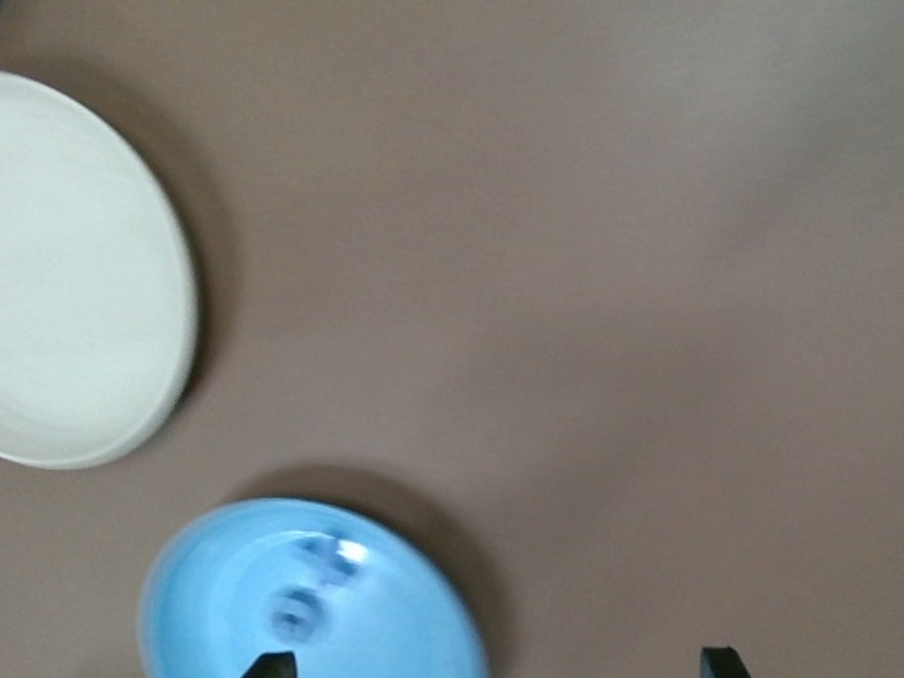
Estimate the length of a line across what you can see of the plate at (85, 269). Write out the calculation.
True size ~ 18.2 cm
Edges: (87, 110), (87, 465)
Size in the image = 465 - 110 = 355 px
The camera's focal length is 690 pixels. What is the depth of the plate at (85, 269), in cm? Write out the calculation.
Distance from the camera = focal length * true size / size in the image = 690 * 18.2 / 355 = 35.4 cm
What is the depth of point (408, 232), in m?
0.325
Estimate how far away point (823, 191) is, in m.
0.294
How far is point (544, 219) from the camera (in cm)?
31.5
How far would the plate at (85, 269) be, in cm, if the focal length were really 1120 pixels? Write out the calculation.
Distance from the camera = focal length * true size / size in the image = 1120 * 18.2 / 355 = 57.4 cm
